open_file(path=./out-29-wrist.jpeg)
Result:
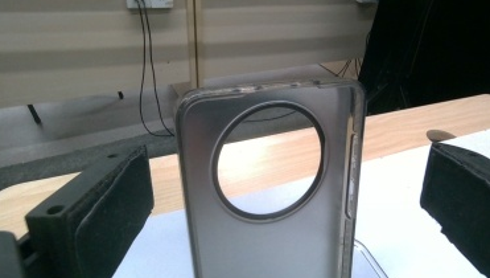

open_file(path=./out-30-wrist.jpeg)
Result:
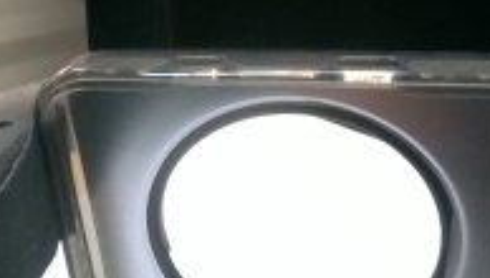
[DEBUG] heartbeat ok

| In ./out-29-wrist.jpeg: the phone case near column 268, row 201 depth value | 266 millimeters |
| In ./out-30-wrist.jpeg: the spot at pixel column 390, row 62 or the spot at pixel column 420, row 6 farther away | the spot at pixel column 420, row 6 |
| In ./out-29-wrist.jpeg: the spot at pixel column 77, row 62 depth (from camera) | 1147 millimeters |
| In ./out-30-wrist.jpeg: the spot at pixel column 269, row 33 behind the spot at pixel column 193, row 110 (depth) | 1490 millimeters |
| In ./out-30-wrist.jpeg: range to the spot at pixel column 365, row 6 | 1383 millimeters |
